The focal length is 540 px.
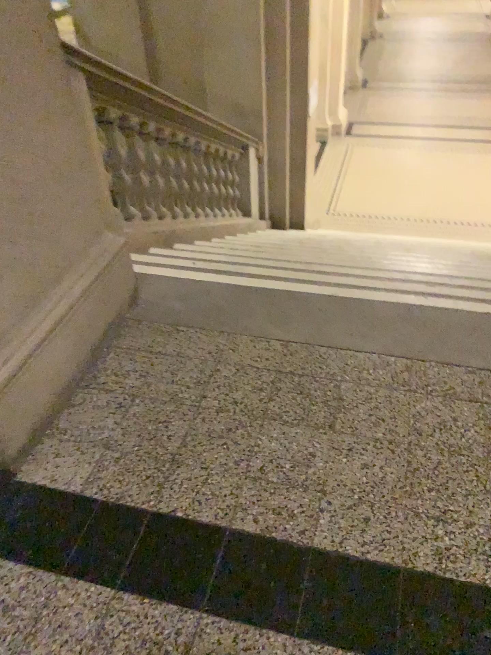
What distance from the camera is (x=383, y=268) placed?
109 inches

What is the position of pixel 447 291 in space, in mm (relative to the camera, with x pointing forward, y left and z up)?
(2354, -882, 125)

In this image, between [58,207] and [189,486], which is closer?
[189,486]

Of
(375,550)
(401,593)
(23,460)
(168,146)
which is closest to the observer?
(401,593)

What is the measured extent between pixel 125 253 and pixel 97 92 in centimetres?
92

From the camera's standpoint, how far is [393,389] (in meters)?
1.65

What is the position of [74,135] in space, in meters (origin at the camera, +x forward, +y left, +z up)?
(1.57, 0.49, 0.53)

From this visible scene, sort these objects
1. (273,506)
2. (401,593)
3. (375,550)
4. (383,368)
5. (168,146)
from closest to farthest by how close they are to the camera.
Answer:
(401,593), (375,550), (273,506), (383,368), (168,146)

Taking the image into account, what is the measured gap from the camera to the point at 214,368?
1758 millimetres

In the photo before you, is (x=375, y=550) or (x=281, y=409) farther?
(x=281, y=409)

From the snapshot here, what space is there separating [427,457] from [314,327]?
2.01 feet

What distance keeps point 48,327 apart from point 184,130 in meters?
2.43

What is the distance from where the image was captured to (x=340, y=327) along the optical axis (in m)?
1.88

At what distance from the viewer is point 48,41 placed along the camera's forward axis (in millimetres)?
1439

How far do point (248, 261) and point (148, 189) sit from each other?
99 centimetres

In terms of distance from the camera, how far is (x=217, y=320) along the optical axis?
75.9 inches

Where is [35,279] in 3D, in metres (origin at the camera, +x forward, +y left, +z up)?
(1.49, 0.57, 0.11)

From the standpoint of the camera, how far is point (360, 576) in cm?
120

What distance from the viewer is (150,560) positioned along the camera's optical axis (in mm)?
1255

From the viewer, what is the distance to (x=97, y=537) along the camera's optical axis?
1.31m

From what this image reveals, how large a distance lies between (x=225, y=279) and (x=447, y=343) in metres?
0.88

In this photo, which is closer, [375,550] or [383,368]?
[375,550]

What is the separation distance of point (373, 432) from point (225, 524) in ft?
1.61
